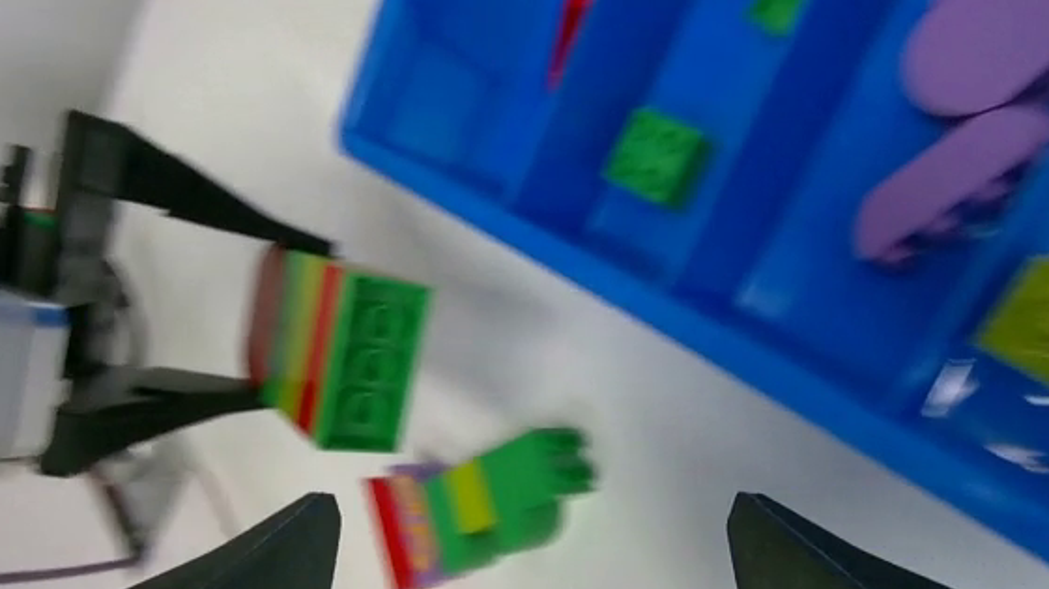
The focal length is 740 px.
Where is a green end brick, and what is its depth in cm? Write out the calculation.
Pixel: (659, 158)
Endpoints: (620, 140), (698, 176)
Size in the image = √((698 − 620)² + (176 − 140)²) = 86 px
Physical size ≈ 3.6 cm
Depth = focal length × physical size ÷ size in the image = 740 × 3.6 ÷ 86 = 31.0 cm
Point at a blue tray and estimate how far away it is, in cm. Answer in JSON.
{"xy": [750, 275], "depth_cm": 28.7}
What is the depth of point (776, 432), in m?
0.289
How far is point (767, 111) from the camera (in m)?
0.238
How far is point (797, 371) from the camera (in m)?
0.201
